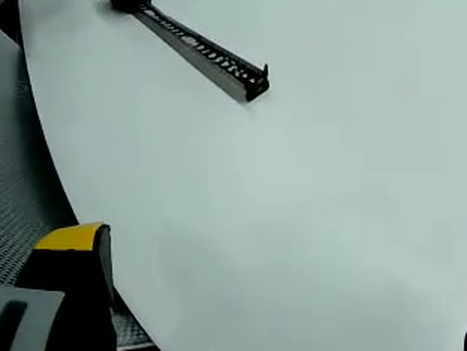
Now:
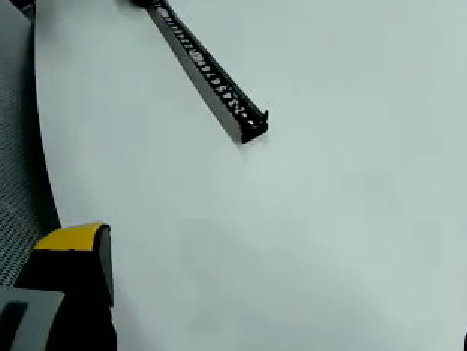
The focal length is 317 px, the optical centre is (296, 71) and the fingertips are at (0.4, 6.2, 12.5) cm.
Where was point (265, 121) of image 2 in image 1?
[266, 77]
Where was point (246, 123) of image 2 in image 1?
[248, 82]
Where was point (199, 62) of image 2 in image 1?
[193, 44]
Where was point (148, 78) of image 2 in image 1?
[144, 67]
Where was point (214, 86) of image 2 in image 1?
[212, 59]
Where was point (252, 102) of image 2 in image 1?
[250, 64]
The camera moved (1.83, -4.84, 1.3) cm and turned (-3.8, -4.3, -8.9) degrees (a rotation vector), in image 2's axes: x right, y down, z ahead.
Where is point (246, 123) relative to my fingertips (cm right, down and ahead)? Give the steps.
Same point in image 1: (248, 82)
Lens distortion: small
Corrected for the turn = (248, 82) rotated by (3.8, 4.3, 8.9) degrees = (273, 55)
Disparity in y = 55 - 123 = -68 px
Pixels from centre = 55 - 71 = -16 px
Depth = (focal length * move down - pixels from centre * move ahead) / disparity = (317 * (-4.84) - (-16) * 1.3) / (-68) = (-1534.28 - (-20.8)) / (-68) = -1513.48 / (-68) = 22.3 cm
Right of the camera = (x - centre x) * depth / focal length = (246 - 296) * 22.3 / 317 = -3.5 cm
Down from the camera = (y - centre y) * depth / focal length = (123 - 71) * 22.3 / 317 = 3.7 cm
From the fingertips = (right, down, depth) - fingertips = (-3.5, 3.7, 22.3) - (0.4, 6.2, 12.5) = (-3.9, -2.5, 9.8) cm
Between the fingers? no
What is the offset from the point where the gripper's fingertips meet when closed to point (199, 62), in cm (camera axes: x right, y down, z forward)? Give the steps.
Same point in image 1: (193, 44)
Lens distortion: small
Corrected for the turn = (193, 44) rotated by (3.8, 4.3, 8.9) degrees = (225, 10)
Disparity in y = 10 - 62 = -52 px
Pixels from centre = 10 - 71 = -61 px
Depth = (focal length * move down - pixels from centre * move ahead) / disparity = (317 * (-4.84) - (-61) * 1.3) / (-52) = (-1534.28 - (-79.3)) / (-52) = -1454.98 / (-52) = 28.0 cm
Right of the camera ≈ -8.8 cm
Down from the camera ≈ -0.8 cm
From the fingertips = (right, down, depth) - fingertips = (-8.8, -0.8, 28.0) - (0.4, 6.2, 12.5) = (-9.2, -7.0, 15.5) cm
Between the fingers? no
